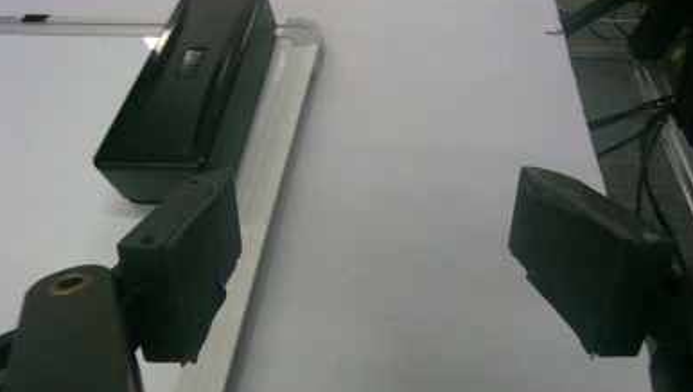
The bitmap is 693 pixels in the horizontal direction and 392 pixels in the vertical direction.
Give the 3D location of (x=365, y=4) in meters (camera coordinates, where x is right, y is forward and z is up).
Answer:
(0.013, 0.268, 0.132)

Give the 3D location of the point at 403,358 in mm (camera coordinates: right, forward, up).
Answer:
(21, 143, -60)

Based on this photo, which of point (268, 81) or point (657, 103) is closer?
point (268, 81)

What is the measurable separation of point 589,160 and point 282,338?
6.36 inches

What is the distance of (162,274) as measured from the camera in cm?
6.8

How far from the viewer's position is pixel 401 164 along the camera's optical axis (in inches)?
7.53

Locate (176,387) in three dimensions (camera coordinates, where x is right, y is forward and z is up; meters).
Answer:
(-0.060, 0.137, -0.068)

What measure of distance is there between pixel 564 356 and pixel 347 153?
0.411 ft

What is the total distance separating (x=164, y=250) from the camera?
0.067 m

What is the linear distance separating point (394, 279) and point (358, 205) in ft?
0.127

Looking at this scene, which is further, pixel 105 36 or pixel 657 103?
pixel 657 103

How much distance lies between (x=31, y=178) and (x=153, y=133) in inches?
3.43

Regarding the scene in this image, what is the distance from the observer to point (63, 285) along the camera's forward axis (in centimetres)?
6.6

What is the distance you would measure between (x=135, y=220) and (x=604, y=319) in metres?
0.178

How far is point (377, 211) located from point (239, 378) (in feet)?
0.287

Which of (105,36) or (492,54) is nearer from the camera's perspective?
(492,54)

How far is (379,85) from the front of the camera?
0.731ft

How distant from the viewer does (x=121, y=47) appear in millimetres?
247

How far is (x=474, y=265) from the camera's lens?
16.1cm

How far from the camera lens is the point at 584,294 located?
0.078 m

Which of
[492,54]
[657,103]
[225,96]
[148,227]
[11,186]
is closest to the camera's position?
[148,227]

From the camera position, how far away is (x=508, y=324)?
0.147m

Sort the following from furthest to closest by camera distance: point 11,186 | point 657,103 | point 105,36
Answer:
1. point 657,103
2. point 105,36
3. point 11,186
